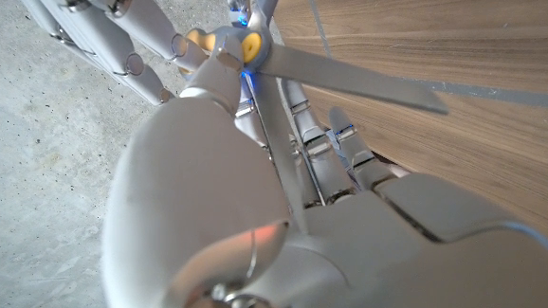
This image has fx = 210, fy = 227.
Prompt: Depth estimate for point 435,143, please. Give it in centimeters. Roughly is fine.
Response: Roughly 44 cm.

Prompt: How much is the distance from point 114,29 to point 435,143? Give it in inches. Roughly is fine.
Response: Roughly 21 in in a straight line.

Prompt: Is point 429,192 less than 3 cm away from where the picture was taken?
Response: no

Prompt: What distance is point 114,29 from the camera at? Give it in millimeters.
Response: Point 114,29 sits about 127 mm away.

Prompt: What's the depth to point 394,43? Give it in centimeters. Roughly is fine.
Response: Point 394,43 sits about 37 cm away.

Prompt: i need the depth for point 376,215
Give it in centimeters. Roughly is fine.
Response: Maybe 6 cm.

